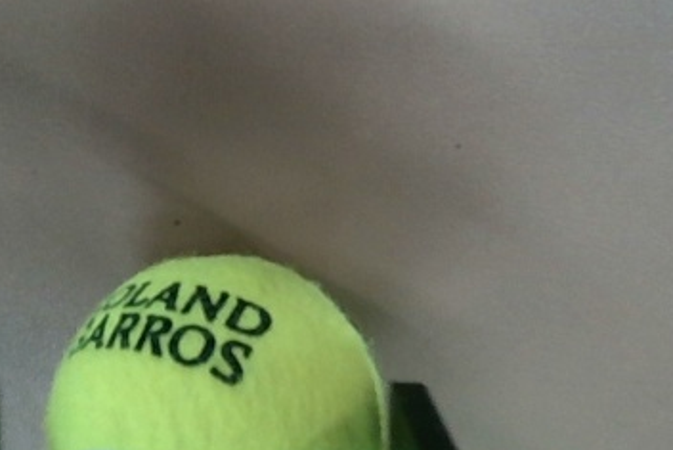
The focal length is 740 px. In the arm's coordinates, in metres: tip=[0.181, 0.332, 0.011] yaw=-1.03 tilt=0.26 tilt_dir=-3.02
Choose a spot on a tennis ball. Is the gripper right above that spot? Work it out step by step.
Tennis ball: at (217, 420)
Spot straight below the gripper: (200, 406)
Gap right in the picture ≈ 0.009 m
Gap up in the picture ≈ 0.027 m
Picture right, in the arm's axes = (cos(yaw), sin(yaw)) = (cos(-1.03), sin(-1.03)) = (0.515, -0.857)
Picture up, in the arm's axes = (-sin(yaw), cos(yaw)) = (0.857, 0.515)
Move = gap right × picture right + gap up × picture up = 0.009 × (0.515, -0.857) + 0.027 × (0.857, 0.515) = (0.028, 0.006) m
New position = tip + move = (0.181, 0.332) + (0.028, 0.006) = (0.209, 0.338) m
Distance to move = √(0.028² + 0.006²) = 0.029 m
Lined up (within 0.02 m)? 0.029 ≥ 0.02, so no
